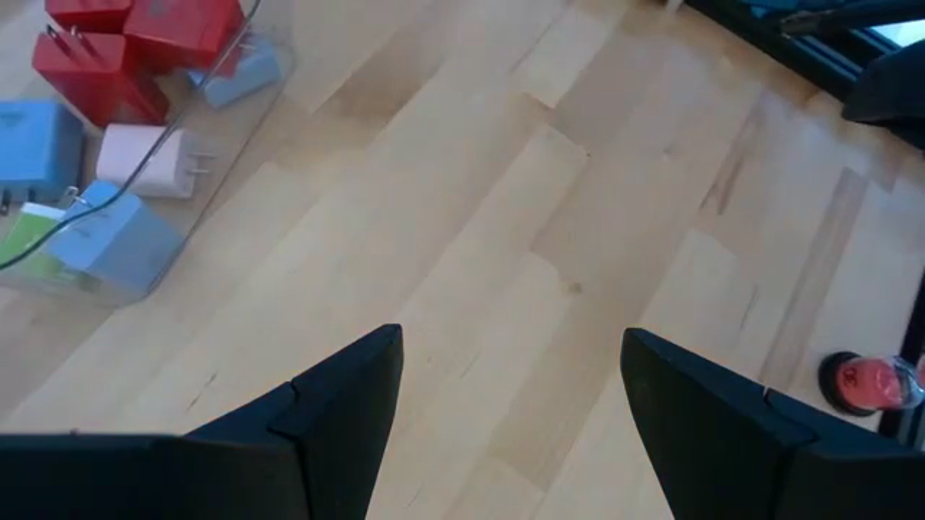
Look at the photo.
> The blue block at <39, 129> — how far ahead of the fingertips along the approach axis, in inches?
7.7 in or so.
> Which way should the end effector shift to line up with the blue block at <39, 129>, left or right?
Pretty sure it's left.
